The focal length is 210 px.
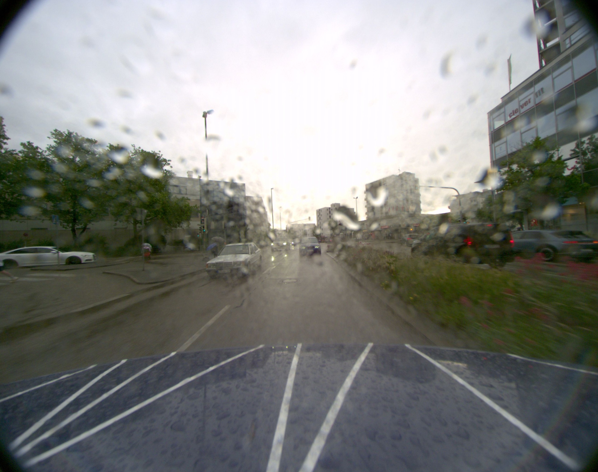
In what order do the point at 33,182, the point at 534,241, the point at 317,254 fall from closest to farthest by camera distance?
the point at 534,241 < the point at 317,254 < the point at 33,182

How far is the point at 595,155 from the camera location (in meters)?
18.7

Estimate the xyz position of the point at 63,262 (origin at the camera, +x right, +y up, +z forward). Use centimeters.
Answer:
(-1659, -169, 1471)

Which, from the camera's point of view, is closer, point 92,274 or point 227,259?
point 227,259

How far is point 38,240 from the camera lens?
32.6 metres

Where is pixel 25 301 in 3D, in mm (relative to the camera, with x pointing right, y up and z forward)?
(-8691, -1999, 6636)

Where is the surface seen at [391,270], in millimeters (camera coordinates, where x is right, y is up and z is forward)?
(2500, -870, 5741)

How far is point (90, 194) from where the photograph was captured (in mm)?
29718

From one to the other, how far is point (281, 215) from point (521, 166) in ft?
180

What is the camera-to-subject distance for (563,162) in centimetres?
1728

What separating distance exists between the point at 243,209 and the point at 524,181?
4543cm

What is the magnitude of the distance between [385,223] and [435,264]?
232 ft

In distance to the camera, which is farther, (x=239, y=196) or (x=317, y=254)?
(x=239, y=196)

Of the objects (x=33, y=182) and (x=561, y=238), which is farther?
(x=33, y=182)

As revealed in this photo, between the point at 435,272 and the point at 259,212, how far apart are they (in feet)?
202

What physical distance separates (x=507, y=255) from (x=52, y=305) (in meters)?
14.7

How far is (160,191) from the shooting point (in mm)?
28936

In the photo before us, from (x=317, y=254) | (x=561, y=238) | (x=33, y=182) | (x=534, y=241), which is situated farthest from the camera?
(x=33, y=182)

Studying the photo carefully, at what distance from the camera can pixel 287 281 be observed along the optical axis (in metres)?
7.85

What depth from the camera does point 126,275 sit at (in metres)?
10.1

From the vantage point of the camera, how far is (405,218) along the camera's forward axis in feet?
214

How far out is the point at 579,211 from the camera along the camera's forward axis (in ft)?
68.6

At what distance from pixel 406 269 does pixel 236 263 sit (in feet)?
20.1
